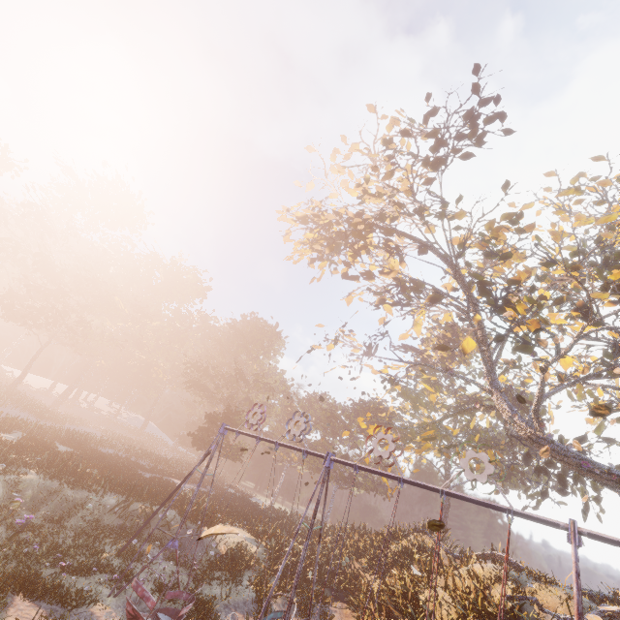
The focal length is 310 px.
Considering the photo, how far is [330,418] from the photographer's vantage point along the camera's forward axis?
170ft

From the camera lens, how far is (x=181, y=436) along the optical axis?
54.4m

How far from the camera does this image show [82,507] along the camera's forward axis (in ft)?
49.4

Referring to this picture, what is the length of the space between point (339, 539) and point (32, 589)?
66.7ft

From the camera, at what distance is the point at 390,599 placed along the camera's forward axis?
1406 cm

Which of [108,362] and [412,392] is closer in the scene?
[412,392]

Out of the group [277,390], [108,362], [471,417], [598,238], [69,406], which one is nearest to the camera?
[598,238]

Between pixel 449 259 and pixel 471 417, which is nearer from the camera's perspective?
pixel 449 259

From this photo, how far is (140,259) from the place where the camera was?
6059cm

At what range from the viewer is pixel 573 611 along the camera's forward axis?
11898mm

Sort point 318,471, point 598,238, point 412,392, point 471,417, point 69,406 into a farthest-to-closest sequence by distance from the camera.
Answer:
point 69,406, point 318,471, point 412,392, point 471,417, point 598,238

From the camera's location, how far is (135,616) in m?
8.99

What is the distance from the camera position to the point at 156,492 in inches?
846

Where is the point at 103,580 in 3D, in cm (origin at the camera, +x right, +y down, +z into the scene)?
(-726, 950, 1088)

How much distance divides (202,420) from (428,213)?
176ft

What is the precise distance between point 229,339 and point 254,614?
45.2m

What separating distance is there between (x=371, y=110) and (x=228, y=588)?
2573cm

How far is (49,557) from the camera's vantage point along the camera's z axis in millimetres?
11273

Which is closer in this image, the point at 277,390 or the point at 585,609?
the point at 585,609

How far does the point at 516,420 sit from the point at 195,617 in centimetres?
1693

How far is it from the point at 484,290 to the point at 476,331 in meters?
5.48

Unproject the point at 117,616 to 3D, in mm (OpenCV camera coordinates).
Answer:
(-5912, 9427, 9531)

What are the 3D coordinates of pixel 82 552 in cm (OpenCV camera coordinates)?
(-901, 963, 1230)
